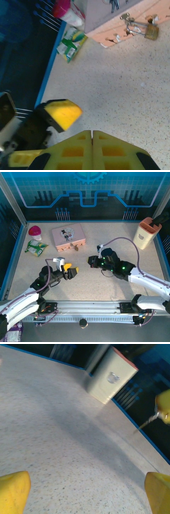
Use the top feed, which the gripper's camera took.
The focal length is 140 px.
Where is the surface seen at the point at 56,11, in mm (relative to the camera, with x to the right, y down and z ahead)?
(-104, -271, 514)

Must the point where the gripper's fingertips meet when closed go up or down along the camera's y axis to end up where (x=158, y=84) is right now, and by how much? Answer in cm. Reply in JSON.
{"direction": "up", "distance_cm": 3.7}

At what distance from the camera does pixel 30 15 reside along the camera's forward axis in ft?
2.102

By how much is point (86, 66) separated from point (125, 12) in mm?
220

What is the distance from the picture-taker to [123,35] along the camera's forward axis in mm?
365

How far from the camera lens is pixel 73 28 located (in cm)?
57.4

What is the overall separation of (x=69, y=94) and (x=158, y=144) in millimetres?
325

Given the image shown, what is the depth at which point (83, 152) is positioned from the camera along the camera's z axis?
0.224ft

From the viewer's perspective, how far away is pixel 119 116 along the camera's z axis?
32.9cm

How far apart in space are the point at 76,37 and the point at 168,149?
44.5 cm

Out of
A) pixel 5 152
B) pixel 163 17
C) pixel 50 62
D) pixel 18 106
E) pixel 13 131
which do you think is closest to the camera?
pixel 5 152

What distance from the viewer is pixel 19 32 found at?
2.037 ft

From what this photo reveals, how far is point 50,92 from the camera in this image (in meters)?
0.599

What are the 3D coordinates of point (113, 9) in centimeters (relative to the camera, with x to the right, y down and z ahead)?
(6.7, -17.8, 32.3)

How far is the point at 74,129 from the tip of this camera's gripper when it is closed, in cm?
35.4

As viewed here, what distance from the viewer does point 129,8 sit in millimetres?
287

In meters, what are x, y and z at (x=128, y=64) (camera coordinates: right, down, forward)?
(0.111, -0.051, 0.353)

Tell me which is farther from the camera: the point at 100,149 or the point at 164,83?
the point at 164,83

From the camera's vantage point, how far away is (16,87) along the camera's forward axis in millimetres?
640

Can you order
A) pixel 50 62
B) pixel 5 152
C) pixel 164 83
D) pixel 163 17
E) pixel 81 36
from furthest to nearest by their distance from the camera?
pixel 50 62 → pixel 81 36 → pixel 163 17 → pixel 164 83 → pixel 5 152

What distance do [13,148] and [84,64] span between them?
0.347 m

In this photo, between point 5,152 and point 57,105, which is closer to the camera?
point 5,152

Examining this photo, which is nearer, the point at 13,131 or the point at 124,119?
the point at 13,131

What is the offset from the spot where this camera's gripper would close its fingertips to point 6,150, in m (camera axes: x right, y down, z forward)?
(-0.109, 0.051, 0.093)

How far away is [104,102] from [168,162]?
7.52 inches

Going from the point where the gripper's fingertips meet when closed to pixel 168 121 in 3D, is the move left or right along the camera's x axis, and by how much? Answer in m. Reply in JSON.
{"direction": "right", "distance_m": 0.151}

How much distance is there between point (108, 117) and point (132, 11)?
0.249 metres
